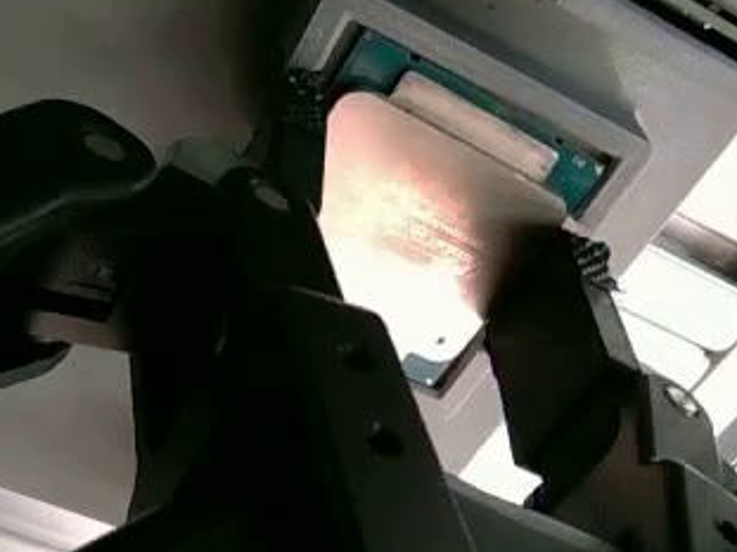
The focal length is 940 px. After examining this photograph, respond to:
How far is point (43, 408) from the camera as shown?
0.192 metres

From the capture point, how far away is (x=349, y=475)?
0.074m

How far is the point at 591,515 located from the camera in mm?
112

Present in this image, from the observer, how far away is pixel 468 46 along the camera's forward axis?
140mm

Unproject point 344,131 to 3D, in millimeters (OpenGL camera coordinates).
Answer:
(-4, 21, -140)

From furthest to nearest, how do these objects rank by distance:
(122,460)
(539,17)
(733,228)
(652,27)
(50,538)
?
(50,538) > (122,460) > (733,228) > (539,17) > (652,27)

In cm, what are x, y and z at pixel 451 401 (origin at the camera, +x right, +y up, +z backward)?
(1.5, -2.3, -17.4)

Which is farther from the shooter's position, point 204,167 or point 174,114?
point 174,114

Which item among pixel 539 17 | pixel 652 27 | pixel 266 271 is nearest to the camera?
pixel 266 271

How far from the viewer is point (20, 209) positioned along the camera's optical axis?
3.63 inches

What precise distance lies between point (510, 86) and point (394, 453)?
79 mm

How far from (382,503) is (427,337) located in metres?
0.089

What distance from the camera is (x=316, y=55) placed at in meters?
0.139

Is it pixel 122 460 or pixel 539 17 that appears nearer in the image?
pixel 539 17

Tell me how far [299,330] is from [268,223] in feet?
0.074

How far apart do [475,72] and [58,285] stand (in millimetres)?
71

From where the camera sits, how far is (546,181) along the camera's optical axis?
15.0 centimetres

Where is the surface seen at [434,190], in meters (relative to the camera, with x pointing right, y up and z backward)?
(0.010, 0.013, -0.145)

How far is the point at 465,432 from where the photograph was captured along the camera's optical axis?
0.197 m

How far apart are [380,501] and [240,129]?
0.098 meters

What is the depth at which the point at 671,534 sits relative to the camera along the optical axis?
0.303 ft

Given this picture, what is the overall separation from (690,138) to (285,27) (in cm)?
7.1

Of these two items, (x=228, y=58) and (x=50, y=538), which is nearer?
(x=228, y=58)
